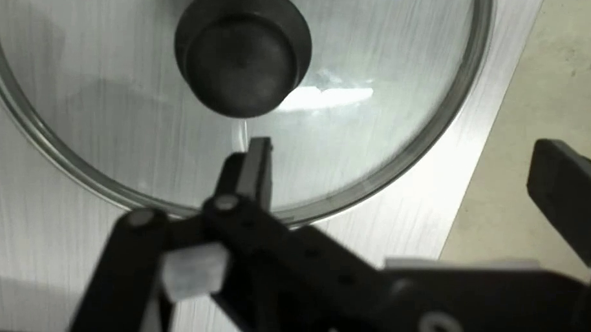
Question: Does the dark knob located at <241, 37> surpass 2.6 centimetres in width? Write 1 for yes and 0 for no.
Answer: 1

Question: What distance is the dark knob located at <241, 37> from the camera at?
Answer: approximately 18.6 centimetres

